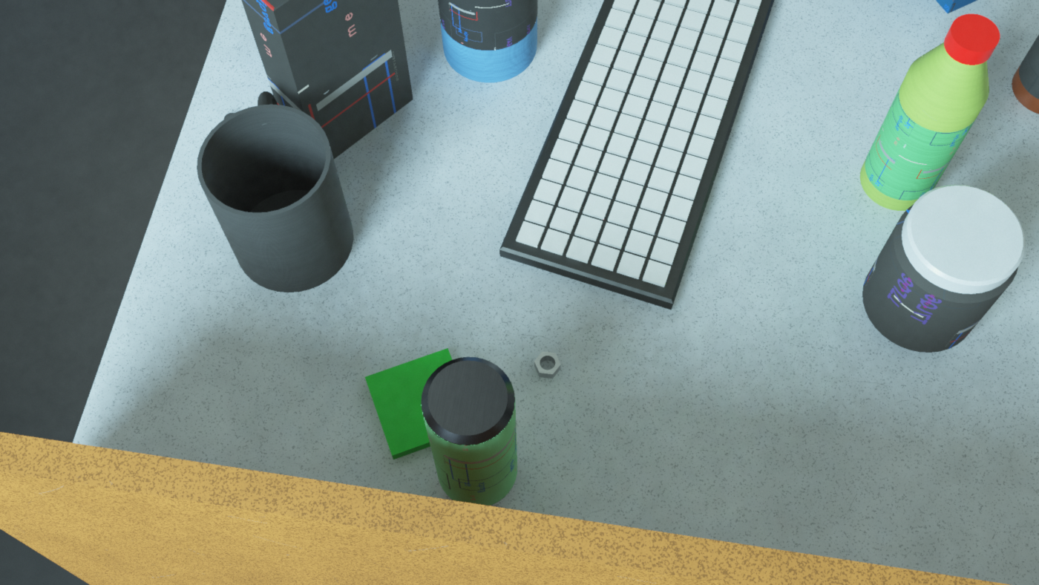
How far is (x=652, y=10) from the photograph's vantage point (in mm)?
907

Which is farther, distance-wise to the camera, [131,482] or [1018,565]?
[1018,565]

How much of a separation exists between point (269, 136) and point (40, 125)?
1378 millimetres

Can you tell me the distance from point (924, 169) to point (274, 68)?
1.498ft

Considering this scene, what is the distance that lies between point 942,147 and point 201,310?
527 millimetres

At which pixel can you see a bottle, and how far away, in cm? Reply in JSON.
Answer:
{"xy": [931, 115], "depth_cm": 74.0}

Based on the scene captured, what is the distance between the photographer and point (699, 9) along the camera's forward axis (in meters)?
0.907

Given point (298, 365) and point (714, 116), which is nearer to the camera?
point (298, 365)

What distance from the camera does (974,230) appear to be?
2.345 feet

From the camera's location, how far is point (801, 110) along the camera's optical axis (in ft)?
2.896

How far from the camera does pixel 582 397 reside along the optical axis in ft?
2.551

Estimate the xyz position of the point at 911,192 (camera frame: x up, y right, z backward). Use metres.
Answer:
(0.072, 0.283, -0.818)

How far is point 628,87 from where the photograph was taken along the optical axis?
87.7 cm

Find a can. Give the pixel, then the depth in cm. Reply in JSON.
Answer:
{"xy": [472, 429], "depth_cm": 62.6}

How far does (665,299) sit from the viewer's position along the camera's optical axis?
0.796m

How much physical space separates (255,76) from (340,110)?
116 millimetres

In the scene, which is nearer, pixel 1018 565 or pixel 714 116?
pixel 1018 565

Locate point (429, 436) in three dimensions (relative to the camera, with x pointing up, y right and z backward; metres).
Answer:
(-0.084, -0.052, -0.659)

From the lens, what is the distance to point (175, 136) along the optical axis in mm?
1967
